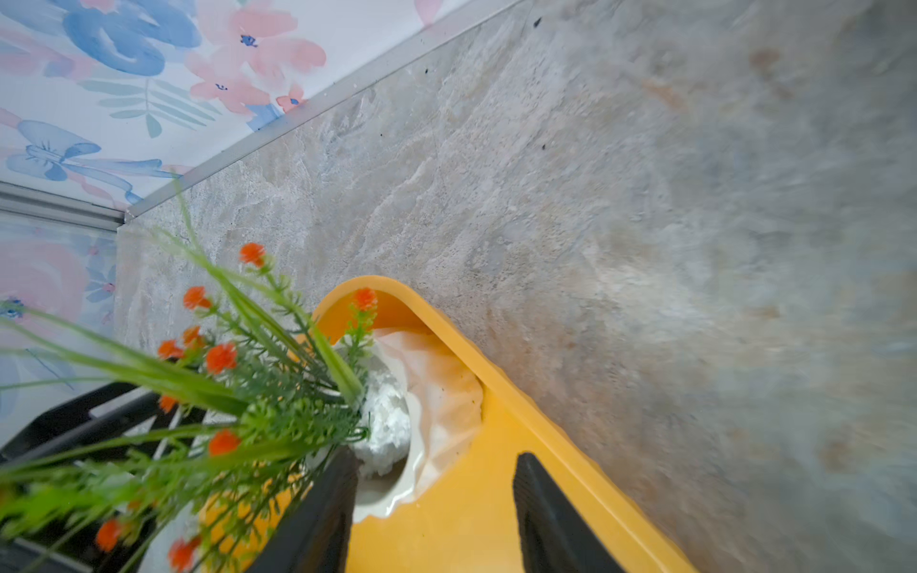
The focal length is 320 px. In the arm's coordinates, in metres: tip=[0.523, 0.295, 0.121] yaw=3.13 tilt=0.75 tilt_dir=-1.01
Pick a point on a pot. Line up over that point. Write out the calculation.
Pot: at (431, 397)
Spot straight below the gripper: (521, 406)
Gap right in the image ≈ -0.028 m
Gap up in the image ≈ 0.011 m
Image right, in the arm's axes = (cos(yaw), sin(yaw)) = (cos(3.13), sin(3.13)) = (-1.000, 0.012)
Image up, in the arm's axes = (-sin(yaw), cos(yaw)) = (-0.012, -1.000)
Move = gap right × image right + gap up × image up = -0.028 × (-1.000, 0.012) + 0.011 × (-0.012, -1.000) = (0.028, -0.011) m
Target = tip + move = (0.523, 0.295) + (0.028, -0.011) = (0.551, 0.284) m
Distance to move = √(0.028² + (-0.011)²) = 0.030 m
Already lined up (within 0.02 m)? 0.030 ≥ 0.02, so no
